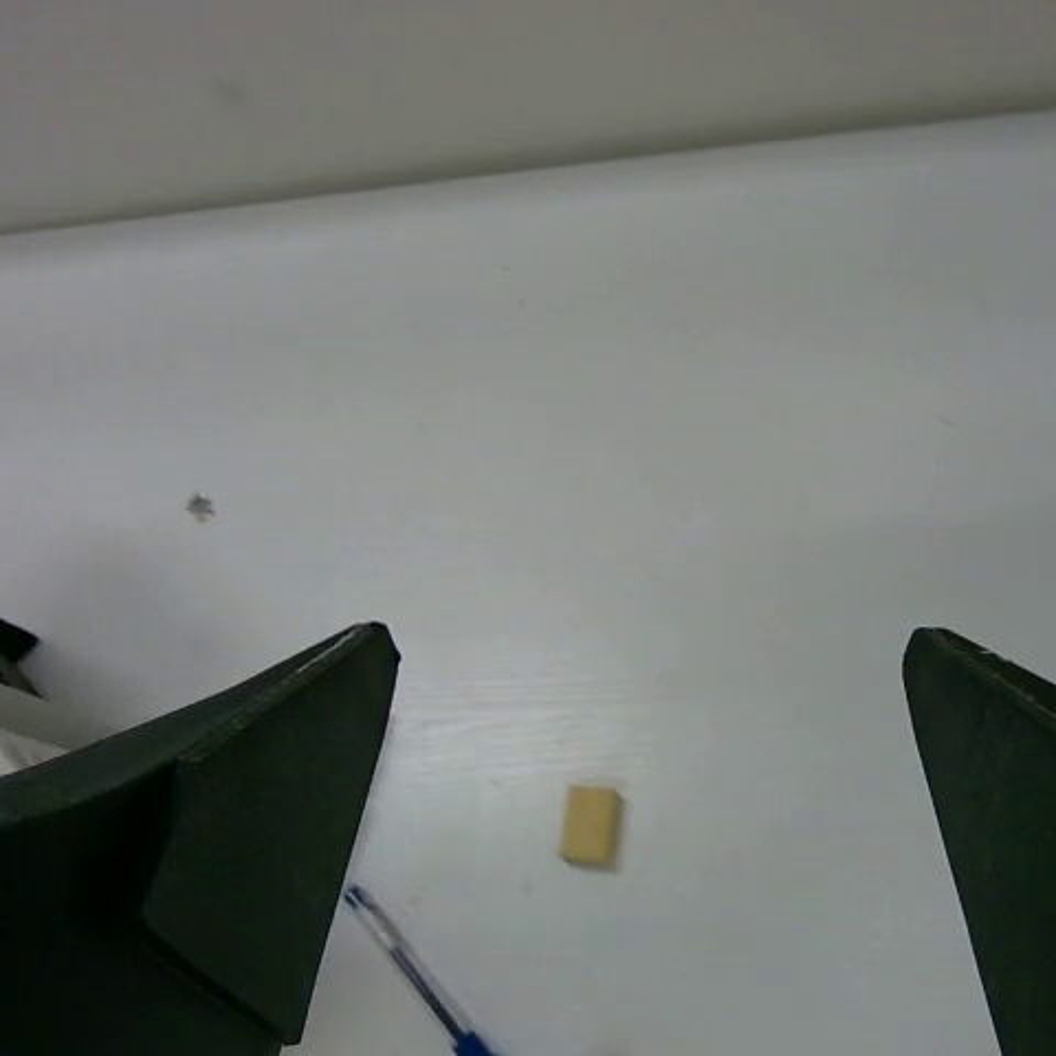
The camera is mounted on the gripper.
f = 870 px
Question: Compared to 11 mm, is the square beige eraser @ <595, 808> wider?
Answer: yes

